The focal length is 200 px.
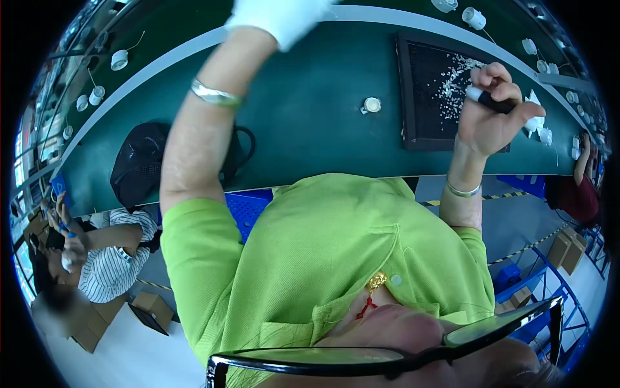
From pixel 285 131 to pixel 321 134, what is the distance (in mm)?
60

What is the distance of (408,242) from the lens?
196 mm

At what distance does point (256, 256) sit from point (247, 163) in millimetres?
207

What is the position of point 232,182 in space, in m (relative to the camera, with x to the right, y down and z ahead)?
(-0.151, -0.044, 0.345)

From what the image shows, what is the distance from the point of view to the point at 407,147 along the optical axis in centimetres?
31.0

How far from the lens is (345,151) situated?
1.095ft

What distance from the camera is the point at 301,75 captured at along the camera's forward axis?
0.284 meters

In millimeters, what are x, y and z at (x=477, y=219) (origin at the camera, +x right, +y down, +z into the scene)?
(278, 23, 253)

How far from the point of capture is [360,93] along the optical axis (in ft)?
0.968

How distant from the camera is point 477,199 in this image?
237 millimetres

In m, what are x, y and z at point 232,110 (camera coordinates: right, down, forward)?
(-0.082, -0.096, 0.171)

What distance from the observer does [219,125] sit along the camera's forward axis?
169mm

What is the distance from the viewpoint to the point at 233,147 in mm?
327

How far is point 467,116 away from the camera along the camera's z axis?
0.169m
